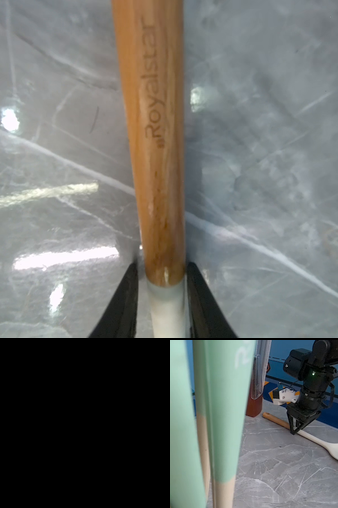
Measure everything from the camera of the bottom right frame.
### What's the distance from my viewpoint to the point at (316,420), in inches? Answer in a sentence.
It's 30.0 inches away.

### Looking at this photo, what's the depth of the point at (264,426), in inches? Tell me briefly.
Depth: 26.5 inches.

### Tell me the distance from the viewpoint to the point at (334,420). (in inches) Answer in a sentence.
I'd estimate 31.4 inches.

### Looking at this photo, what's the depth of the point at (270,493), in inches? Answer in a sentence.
I'd estimate 17.2 inches.

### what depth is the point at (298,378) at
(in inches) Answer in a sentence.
It's roughly 23.0 inches from the lens.

